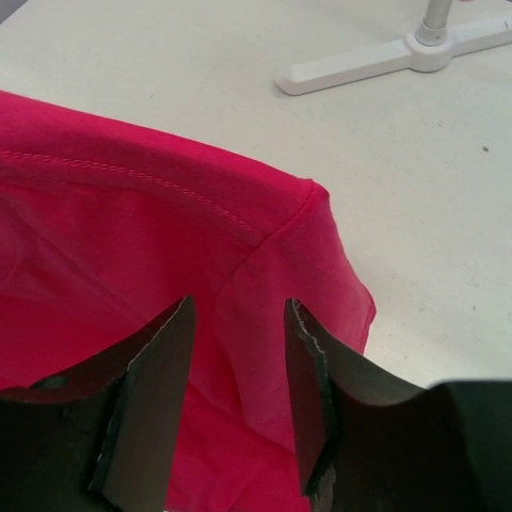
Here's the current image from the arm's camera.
- fingertip distance (the t-shirt at (96, 219)): 5.8 cm
